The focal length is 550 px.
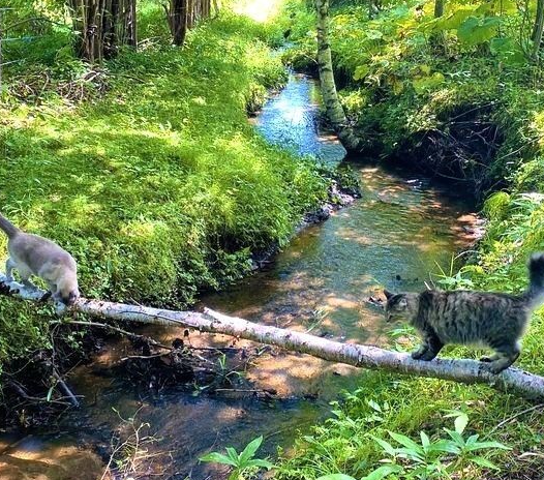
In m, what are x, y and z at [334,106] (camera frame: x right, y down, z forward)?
(1.39, -2.98, 12.14)

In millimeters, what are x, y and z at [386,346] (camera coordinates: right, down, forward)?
(1157, 1069, 5639)

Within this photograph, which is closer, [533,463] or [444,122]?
[533,463]

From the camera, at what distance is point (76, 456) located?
14.4ft

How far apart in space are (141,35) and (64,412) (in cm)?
1430

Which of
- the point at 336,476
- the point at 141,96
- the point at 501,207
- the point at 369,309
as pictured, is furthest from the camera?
the point at 141,96

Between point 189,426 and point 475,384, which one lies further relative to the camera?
point 189,426

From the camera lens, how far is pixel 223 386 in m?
5.23

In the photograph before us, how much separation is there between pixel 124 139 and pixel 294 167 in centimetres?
321

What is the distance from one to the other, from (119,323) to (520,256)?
4265 mm

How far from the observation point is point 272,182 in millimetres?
8788

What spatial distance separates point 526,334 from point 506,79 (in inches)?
330

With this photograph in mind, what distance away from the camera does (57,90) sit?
917 cm

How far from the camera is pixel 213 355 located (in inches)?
222

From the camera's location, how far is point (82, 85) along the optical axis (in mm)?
9590

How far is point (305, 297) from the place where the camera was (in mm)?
6854

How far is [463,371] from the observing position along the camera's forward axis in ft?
11.3

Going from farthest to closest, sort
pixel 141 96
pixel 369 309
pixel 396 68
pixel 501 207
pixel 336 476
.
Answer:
pixel 396 68 > pixel 141 96 > pixel 501 207 > pixel 369 309 > pixel 336 476

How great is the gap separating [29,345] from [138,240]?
1639mm

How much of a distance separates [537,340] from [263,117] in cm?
1181

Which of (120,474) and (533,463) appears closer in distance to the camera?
(533,463)

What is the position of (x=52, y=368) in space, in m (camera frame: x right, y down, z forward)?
(-1.97, 1.15, 5.02)

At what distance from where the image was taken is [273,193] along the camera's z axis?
8.48 meters
